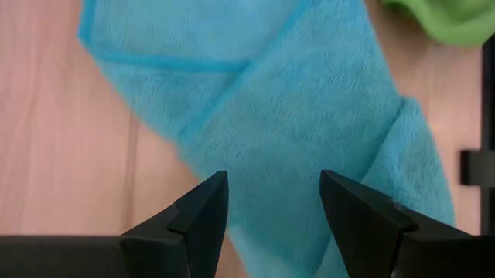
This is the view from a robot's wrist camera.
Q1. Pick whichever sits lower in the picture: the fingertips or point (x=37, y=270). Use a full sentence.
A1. Point (x=37, y=270) is lower in the picture.

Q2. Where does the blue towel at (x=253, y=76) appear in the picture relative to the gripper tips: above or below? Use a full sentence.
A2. The blue towel at (x=253, y=76) appears above the gripper tips in the picture.

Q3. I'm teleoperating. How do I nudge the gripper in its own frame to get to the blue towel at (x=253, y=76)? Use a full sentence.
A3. Using the gripper's own axes, the move from the fingertips to the blue towel at (x=253, y=76) is 0.8 cm left, 4.1 cm up and 5.0 cm forward.

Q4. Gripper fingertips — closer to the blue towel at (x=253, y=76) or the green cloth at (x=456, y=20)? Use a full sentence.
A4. Between the blue towel and the green cloth, the end effector is closest to the blue towel.

